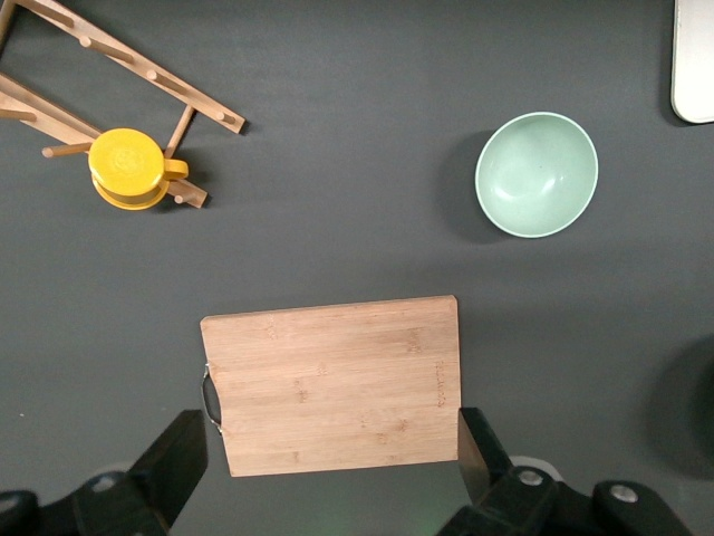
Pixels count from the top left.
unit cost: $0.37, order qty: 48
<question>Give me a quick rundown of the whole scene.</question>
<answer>A gray surface seen from above holds a wooden cutting board with a metal handle, a light green bowl, and a wooden peg rack with a yellow mug on it. Part of a white object shows at the top right corner. Black gripper fingers come in from the bottom edge.</answer>
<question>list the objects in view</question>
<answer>A wooden cutting board, a green bowl, a yellow mug, a wooden peg rack, part of a white object and the black gripper fingers.</answer>
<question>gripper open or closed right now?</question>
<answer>Open</answer>
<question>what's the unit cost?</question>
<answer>$0.37</answer>
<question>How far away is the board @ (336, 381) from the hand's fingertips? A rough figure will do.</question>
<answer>42cm</answer>
